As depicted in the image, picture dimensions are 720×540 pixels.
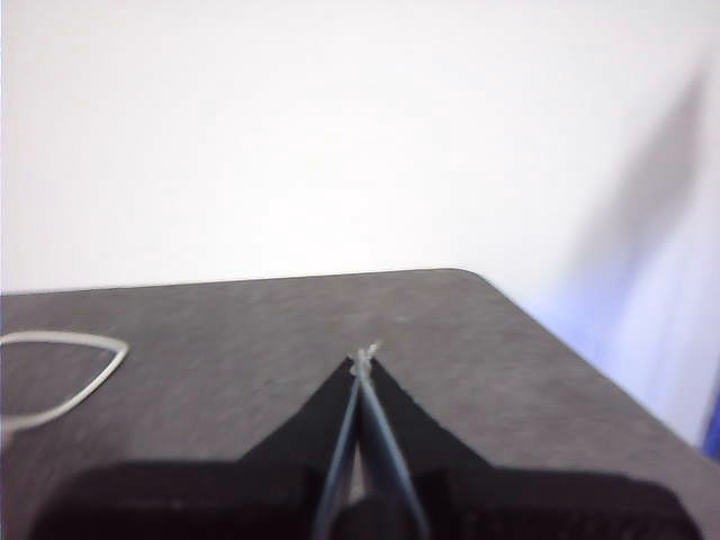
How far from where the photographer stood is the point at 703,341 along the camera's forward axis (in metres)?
1.019

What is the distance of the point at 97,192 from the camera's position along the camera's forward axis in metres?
0.672

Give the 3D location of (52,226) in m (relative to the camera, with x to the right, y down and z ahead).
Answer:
(-0.418, -0.055, 0.673)

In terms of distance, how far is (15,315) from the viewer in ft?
2.064

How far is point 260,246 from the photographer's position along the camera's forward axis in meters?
0.747

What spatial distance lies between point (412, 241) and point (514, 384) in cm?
31.9

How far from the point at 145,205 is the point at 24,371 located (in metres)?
0.261

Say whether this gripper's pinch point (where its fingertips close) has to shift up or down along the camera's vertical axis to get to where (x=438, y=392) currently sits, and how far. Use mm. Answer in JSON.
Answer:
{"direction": "down", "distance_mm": 102}

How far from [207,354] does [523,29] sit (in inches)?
24.10

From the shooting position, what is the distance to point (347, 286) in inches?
30.01

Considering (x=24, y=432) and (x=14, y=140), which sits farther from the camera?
(x=14, y=140)

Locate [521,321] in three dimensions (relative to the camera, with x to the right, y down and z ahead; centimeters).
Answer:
(20.4, 7.1, 67.8)

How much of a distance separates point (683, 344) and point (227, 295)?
87.9 cm

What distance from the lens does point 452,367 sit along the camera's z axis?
56.7 centimetres

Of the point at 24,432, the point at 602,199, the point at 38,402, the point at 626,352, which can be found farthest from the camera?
the point at 626,352

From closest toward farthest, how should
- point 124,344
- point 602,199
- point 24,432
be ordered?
point 24,432 → point 124,344 → point 602,199

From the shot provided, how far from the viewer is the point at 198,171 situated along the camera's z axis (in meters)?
0.691

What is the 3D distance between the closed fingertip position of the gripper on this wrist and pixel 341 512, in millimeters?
40

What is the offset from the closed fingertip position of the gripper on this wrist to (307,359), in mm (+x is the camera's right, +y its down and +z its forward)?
(-68, 77, 434)

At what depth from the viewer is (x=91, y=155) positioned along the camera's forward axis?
0.655 metres

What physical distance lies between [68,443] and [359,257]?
464 mm

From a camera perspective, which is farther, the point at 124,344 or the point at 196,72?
the point at 196,72

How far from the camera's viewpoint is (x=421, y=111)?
2.399 feet

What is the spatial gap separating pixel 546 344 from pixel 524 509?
605 mm

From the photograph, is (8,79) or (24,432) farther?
(8,79)

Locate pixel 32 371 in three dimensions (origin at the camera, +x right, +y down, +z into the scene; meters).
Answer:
(-0.346, 0.107, 0.523)

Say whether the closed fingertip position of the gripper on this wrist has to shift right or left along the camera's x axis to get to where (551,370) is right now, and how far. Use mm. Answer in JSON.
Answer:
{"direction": "right", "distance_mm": 206}
